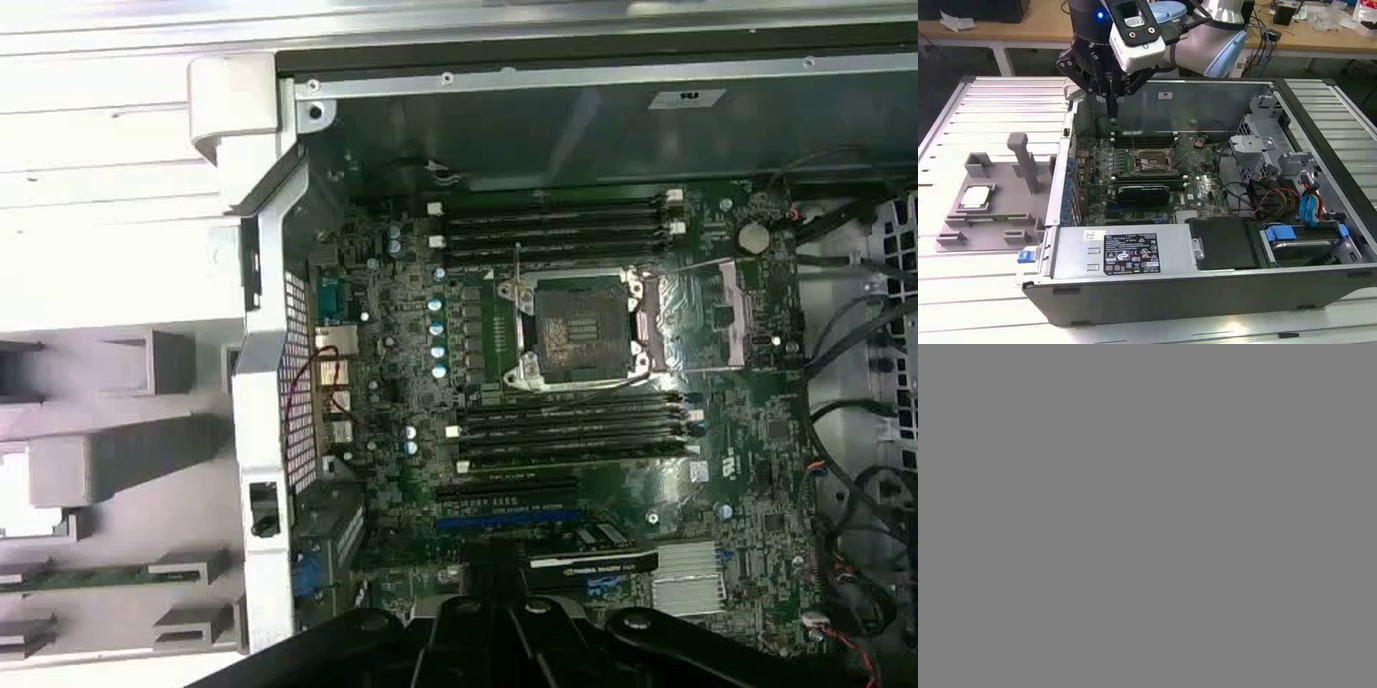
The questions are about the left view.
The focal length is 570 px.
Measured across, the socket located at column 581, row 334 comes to 57 mm.
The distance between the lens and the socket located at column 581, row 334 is 357 mm.
